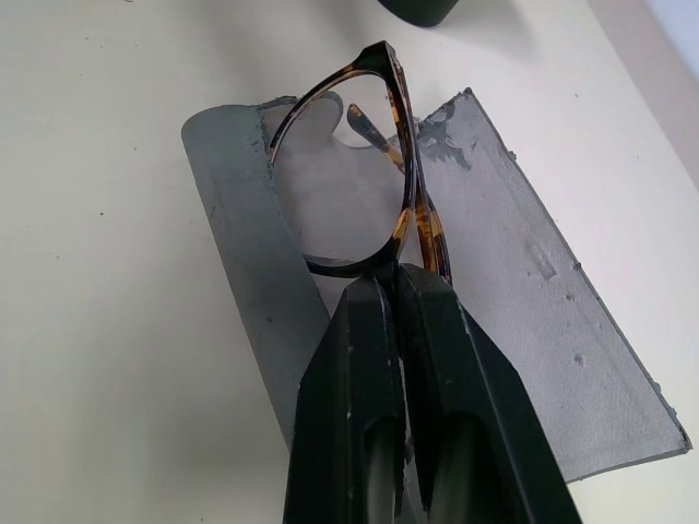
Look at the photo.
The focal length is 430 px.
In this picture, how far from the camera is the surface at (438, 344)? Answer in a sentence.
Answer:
Seen from the camera, the surface at (438, 344) lies at a depth of 0.066 m.
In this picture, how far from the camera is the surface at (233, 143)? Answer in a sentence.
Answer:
Seen from the camera, the surface at (233, 143) lies at a depth of 0.125 m.
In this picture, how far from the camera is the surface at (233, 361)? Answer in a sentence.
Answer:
Seen from the camera, the surface at (233, 361) lies at a depth of 0.111 m.
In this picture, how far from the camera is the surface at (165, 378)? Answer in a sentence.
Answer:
Seen from the camera, the surface at (165, 378) lies at a depth of 0.108 m.
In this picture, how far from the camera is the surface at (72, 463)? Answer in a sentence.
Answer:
Seen from the camera, the surface at (72, 463) lies at a depth of 0.095 m.
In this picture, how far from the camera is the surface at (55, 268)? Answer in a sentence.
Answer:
Seen from the camera, the surface at (55, 268) lies at a depth of 0.111 m.
